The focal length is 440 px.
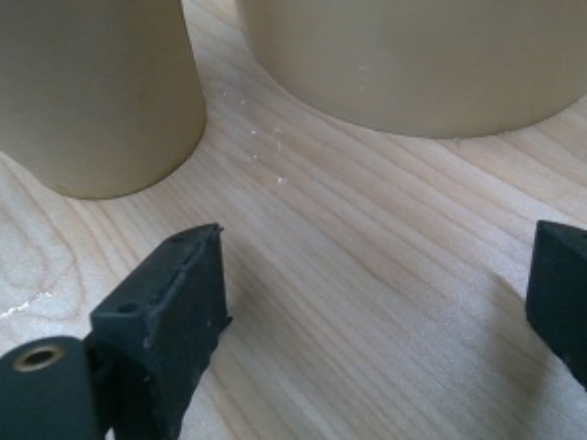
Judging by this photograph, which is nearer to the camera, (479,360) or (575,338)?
(575,338)

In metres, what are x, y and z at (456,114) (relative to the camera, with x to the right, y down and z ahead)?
(0.045, -0.029, 0.116)

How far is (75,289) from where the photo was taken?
0.370 feet

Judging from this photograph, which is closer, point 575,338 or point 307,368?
point 575,338

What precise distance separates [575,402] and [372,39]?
94mm

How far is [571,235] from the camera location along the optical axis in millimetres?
76

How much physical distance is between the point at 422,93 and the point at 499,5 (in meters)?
0.03

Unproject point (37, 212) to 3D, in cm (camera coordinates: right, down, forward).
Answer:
(-6.8, -0.2, 12.5)

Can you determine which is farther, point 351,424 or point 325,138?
point 325,138

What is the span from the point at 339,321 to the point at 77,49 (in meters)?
0.08

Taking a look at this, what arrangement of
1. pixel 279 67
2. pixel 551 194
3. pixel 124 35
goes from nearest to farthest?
pixel 124 35
pixel 551 194
pixel 279 67

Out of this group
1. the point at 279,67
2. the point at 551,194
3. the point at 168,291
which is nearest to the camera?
the point at 168,291

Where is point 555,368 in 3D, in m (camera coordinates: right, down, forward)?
(0.059, 0.033, 0.092)

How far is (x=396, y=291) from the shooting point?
105mm

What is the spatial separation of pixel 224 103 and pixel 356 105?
0.139ft

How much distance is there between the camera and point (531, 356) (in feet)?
0.31

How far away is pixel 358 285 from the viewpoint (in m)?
0.11

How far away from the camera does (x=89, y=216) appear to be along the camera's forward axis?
0.404 ft

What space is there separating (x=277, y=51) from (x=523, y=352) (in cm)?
10.4

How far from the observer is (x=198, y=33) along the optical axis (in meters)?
0.16

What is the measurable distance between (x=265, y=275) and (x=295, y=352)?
0.02 metres

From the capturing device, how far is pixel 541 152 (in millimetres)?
121

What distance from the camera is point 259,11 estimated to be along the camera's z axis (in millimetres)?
126
